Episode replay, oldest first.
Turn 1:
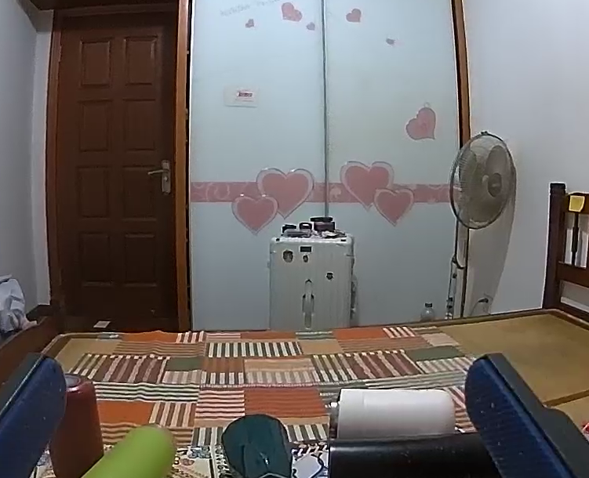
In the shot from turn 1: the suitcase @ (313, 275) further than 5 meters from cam no
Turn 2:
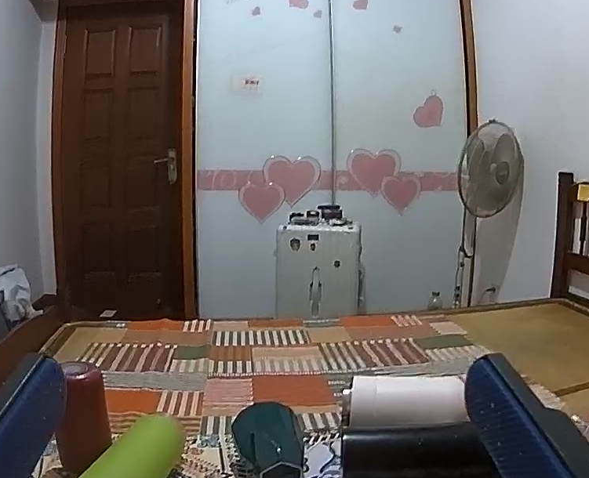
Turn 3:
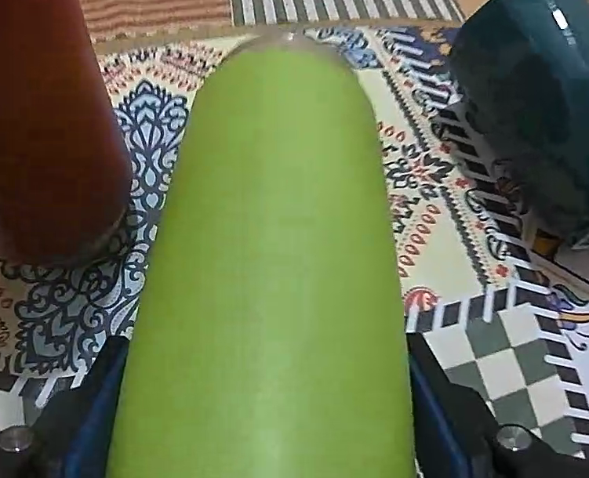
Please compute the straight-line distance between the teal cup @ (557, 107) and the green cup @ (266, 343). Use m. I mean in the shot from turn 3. around 0.13 meters
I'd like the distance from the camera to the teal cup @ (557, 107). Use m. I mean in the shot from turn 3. around 0.14 meters
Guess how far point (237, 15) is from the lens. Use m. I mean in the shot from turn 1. around 2.27 meters
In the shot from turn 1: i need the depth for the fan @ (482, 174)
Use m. around 1.99 meters
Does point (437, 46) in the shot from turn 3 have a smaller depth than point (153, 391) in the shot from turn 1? yes
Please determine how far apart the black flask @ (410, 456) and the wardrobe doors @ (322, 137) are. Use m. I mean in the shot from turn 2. around 2.10 meters
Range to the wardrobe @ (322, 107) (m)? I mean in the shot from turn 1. around 2.39 meters
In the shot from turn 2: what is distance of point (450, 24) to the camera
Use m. around 2.39 meters
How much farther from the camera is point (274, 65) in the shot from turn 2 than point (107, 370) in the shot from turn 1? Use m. 1.10 meters
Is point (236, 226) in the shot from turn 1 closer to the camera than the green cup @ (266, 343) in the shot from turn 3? no
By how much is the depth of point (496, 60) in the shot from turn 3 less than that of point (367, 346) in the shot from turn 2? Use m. 1.21 meters
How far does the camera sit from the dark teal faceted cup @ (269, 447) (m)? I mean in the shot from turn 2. around 0.43 meters
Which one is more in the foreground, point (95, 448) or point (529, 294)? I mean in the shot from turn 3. point (95, 448)
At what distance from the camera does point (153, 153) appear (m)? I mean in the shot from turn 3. around 0.19 meters
